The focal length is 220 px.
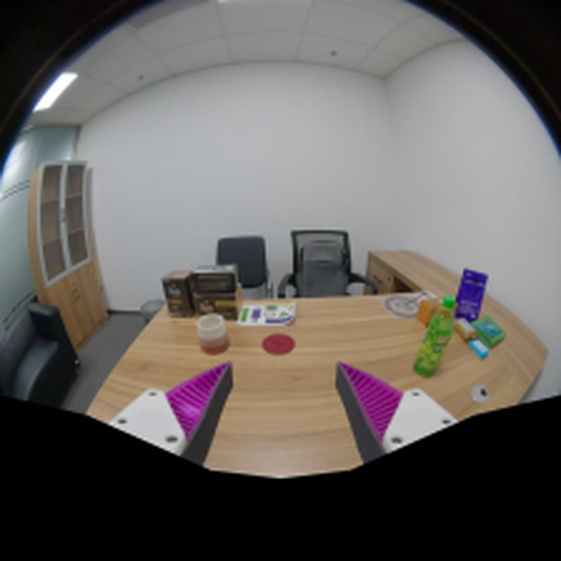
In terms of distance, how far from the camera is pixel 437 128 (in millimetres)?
901

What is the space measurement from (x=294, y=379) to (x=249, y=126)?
1.815 meters

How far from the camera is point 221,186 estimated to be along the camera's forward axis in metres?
1.645

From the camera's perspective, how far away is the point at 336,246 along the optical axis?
4.504 feet

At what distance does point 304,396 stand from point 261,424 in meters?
0.108

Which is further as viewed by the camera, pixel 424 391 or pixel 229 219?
pixel 229 219

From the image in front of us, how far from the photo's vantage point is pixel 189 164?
1.550 m

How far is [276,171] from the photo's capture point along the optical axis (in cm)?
162.0

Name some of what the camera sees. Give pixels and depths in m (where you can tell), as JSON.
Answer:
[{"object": "green bottle", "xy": [432, 334], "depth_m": 0.382}, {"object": "round red coaster", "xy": [279, 344], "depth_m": 0.574}, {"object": "small white cup", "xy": [214, 329], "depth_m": 0.511}, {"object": "long wooden table", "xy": [289, 401], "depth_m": 0.390}, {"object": "purple box", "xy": [472, 294]}, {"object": "cabinet", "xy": [68, 251]}]

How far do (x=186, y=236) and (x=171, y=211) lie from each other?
27.3 cm

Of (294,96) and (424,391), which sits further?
(294,96)

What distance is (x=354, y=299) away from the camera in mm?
817

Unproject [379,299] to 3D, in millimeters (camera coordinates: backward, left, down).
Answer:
(-805, -386, 79)

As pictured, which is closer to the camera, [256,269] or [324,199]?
[256,269]

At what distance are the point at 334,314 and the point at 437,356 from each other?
0.389 metres

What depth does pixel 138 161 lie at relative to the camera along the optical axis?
148.2 cm

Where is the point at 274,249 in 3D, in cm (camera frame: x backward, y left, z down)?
(-185.7, 6.6, -25.7)

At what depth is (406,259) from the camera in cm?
132.8
